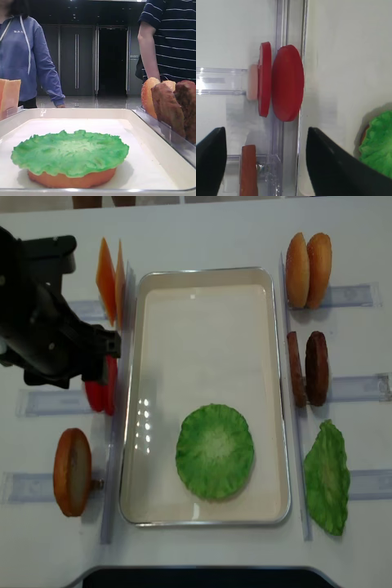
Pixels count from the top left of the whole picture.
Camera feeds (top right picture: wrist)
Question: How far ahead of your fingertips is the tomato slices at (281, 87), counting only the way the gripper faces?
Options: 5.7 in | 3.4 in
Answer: 3.4 in

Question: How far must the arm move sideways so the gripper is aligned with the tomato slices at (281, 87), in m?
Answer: right 0.016 m

